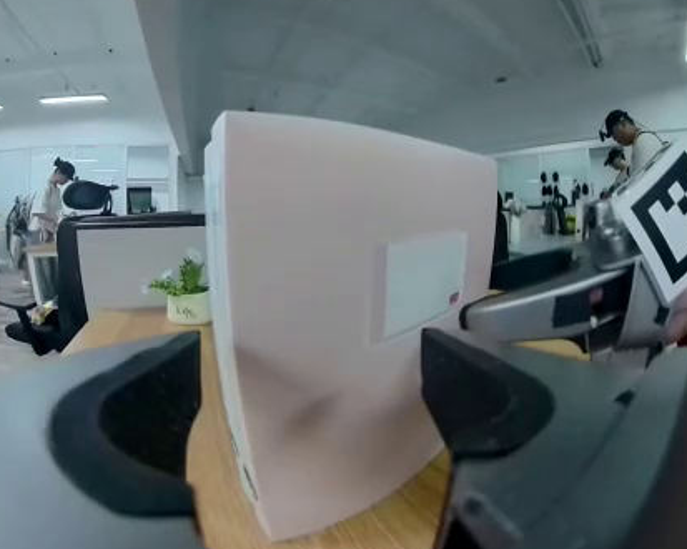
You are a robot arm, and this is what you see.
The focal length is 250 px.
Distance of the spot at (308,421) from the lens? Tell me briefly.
Somewhere near 141 mm.

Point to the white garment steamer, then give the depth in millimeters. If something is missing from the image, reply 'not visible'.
not visible

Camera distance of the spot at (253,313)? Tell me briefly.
Approximately 106 mm.

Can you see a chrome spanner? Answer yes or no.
no

